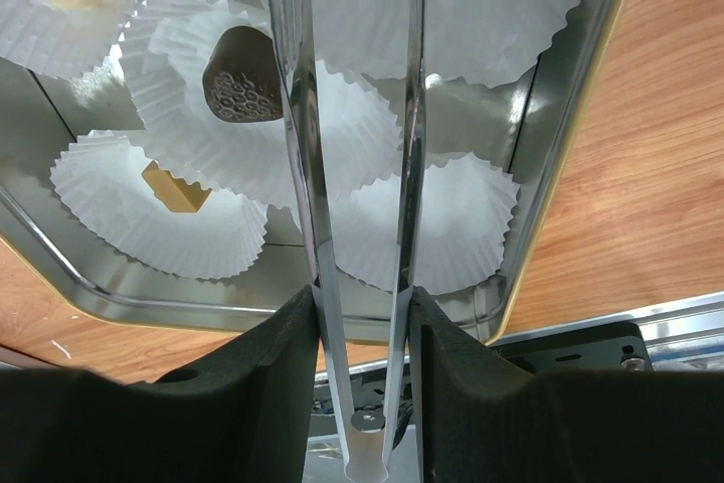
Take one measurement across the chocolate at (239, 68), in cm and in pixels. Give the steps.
Physical span ≈ 2.9 cm
Endpoints: (235, 27), (246, 121)
Span in the image = √((246 − 235)² + (121 − 27)²) = 95 px
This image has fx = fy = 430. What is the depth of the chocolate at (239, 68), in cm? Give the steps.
Distance = focal length × physical span ÷ span in the image = 430 × 2.9 ÷ 95 = 13.1 cm
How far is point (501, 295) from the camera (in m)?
0.18
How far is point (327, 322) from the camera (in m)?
0.13
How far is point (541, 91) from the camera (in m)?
0.15
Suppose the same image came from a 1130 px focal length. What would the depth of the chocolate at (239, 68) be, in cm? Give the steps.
Distance = focal length × physical span ÷ span in the image = 1130 × 2.9 ÷ 95 = 34.5 cm
